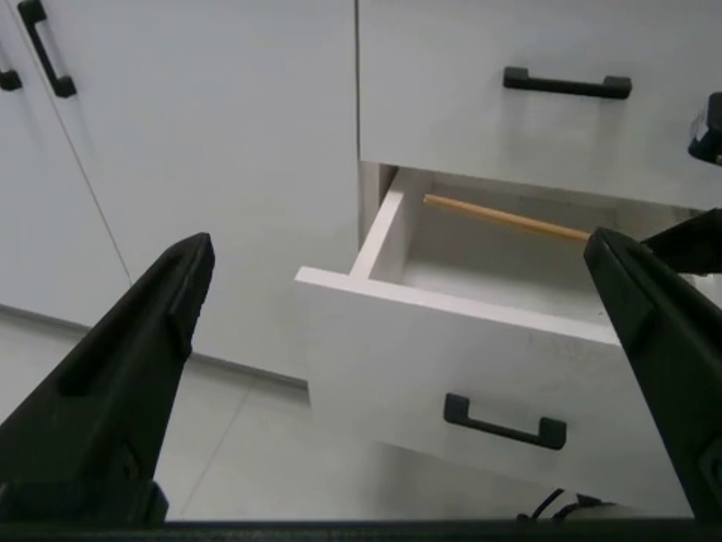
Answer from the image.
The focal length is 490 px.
### What's the extra depth of the spot at column 331, row 265 beyond the spot at column 482, row 383?
A) 0.103m
B) 0.217m
C) 0.459m
B)

### What's the extra depth of the spot at column 581, row 213 beyond the spot at column 673, row 193?
A) 0.109m
B) 0.156m
C) 0.224m
C)

### What's the extra depth of the spot at column 373, row 509 beyond the spot at column 300, row 256?
A) 0.197m
B) 0.116m
B)

### What distance separates the spot at column 643, row 197 from the camera?
A) 0.455m
B) 0.141m
C) 0.818m
D) 0.253m
A)

### Measure the straight-line distance from the spot at column 300, row 256 to the spot at column 482, row 383.
A) 1.062m
B) 0.304m
C) 0.568m
B)

